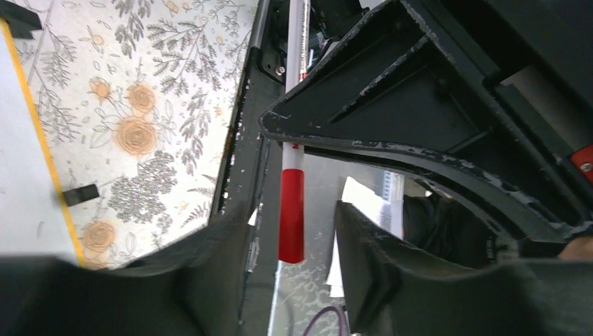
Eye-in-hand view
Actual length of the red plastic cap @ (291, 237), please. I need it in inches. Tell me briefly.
The maximum extent of the red plastic cap @ (291, 237) is roughly 1.6 inches.
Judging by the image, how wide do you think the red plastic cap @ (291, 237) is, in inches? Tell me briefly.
For the red plastic cap @ (291, 237), the width is 0.4 inches.
